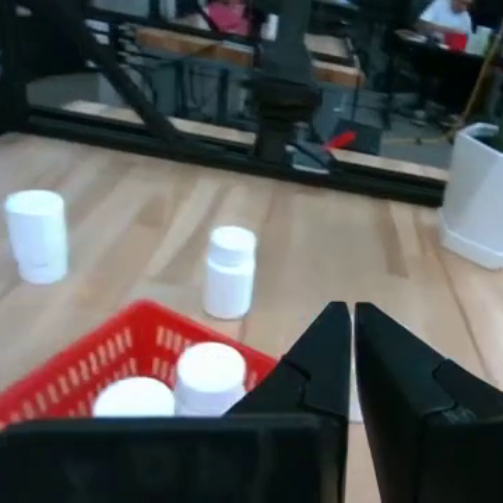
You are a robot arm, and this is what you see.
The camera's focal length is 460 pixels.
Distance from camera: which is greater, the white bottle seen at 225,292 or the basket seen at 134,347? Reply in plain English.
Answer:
Of the two, the white bottle seen at 225,292 and the basket seen at 134,347, the farther is the white bottle.
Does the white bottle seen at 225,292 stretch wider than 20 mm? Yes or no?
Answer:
yes
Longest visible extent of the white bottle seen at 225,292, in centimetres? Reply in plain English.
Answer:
The span of the white bottle seen at 225,292 along its longest direction is 7.9 cm.
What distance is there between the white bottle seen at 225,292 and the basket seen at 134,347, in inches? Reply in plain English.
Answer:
Between the white bottle seen at 225,292 and the basket seen at 134,347, the distance is 3.5 in.
